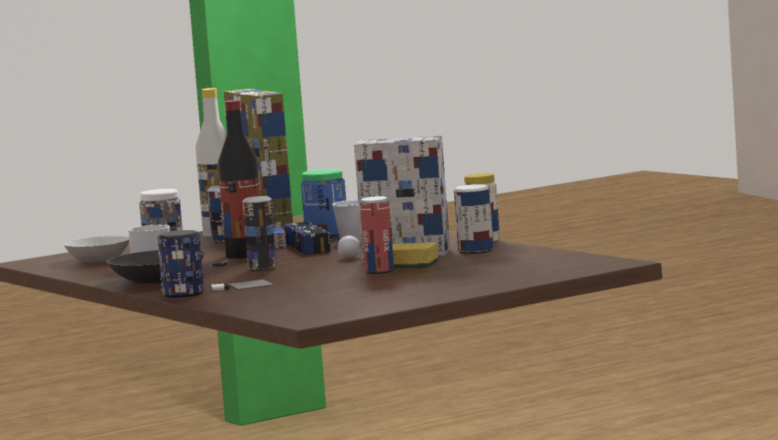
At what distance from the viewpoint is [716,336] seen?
23.190ft

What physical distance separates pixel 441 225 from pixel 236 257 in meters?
0.429

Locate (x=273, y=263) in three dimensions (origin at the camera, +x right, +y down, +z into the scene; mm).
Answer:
(-213, 81, 4555)

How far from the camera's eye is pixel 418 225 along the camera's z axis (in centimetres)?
457.2

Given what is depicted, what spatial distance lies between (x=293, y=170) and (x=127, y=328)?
5.686 ft

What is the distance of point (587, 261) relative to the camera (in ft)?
14.355

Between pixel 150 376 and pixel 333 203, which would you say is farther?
pixel 150 376

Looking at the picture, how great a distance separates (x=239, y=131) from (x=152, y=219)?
0.885 ft

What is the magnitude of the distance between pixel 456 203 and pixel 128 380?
2698 millimetres

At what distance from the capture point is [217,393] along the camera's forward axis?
267.44 inches

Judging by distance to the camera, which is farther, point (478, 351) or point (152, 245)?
point (478, 351)

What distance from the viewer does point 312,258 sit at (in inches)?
183.62

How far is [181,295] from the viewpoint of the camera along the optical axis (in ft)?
14.151

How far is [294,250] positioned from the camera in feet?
15.668

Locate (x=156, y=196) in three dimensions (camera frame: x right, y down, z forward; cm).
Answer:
(-45.6, -4.6, 482.6)

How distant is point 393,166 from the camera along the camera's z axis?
14.974ft

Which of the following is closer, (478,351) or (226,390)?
(226,390)

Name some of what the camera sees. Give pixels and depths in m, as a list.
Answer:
- jar (322, 197): 4.901 m
- bottle (236, 181): 4.706 m
